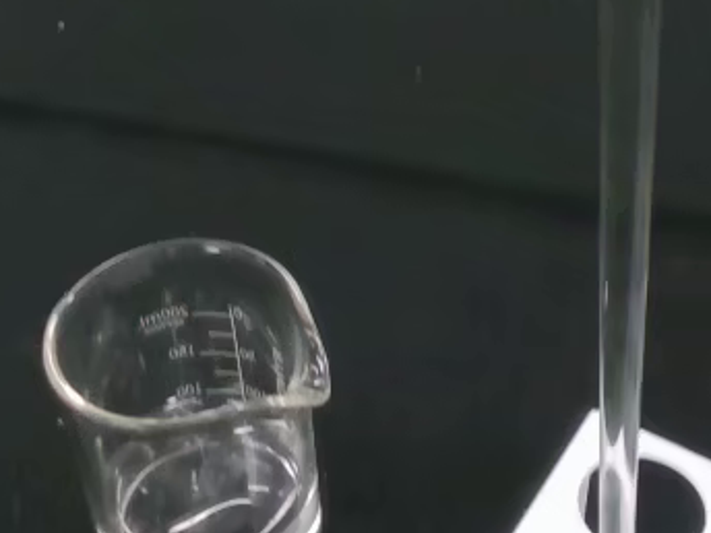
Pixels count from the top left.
The range from the camera to point (160, 467) is 36 cm.
The range from the camera to point (189, 521) is 38 cm.
The range from the camera to point (534, 329) is 46 cm.
The range from the camera to point (122, 246) is 50 cm.
The range from the camera to point (350, 71) is 58 cm.
